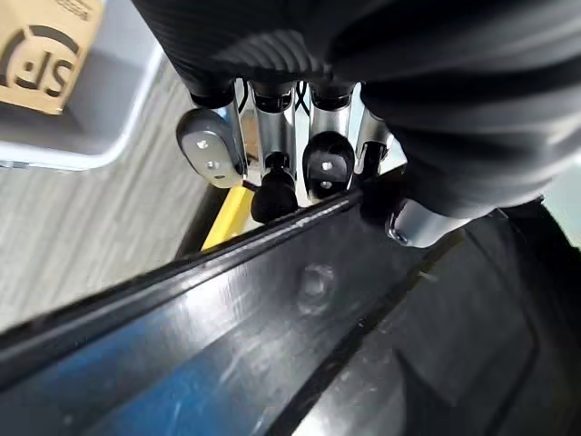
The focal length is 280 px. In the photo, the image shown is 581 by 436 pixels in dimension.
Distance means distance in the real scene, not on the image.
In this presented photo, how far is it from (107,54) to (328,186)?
31.3cm

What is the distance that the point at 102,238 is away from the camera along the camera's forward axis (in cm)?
93.7

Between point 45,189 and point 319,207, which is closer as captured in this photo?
point 319,207

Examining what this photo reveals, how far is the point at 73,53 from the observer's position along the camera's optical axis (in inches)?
10.50

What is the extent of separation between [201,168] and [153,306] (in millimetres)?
71

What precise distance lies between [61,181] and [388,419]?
920mm

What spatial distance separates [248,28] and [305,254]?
5.8cm

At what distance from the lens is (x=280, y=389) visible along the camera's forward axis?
83 millimetres

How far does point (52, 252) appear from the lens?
79.1cm

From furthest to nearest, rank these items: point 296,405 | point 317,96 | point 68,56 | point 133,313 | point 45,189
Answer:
point 45,189, point 68,56, point 317,96, point 296,405, point 133,313

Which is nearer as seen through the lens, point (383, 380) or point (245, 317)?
point (245, 317)

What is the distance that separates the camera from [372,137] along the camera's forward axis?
13.2 cm

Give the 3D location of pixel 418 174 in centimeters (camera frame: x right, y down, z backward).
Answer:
(3.2, -1.6, -7.6)

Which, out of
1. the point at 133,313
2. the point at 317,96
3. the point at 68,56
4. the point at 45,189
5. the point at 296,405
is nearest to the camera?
the point at 133,313

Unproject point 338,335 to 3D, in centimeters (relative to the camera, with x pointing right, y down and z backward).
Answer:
(1.4, 3.4, -9.5)

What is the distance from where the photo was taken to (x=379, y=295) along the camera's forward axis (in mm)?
110

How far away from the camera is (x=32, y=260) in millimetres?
747

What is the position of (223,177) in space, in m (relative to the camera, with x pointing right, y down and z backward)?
(-0.033, -0.025, -0.127)

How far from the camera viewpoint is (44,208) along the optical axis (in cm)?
71.7

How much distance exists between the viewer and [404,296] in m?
0.12

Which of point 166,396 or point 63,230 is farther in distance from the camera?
point 63,230

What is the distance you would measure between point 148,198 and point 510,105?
1.18 metres
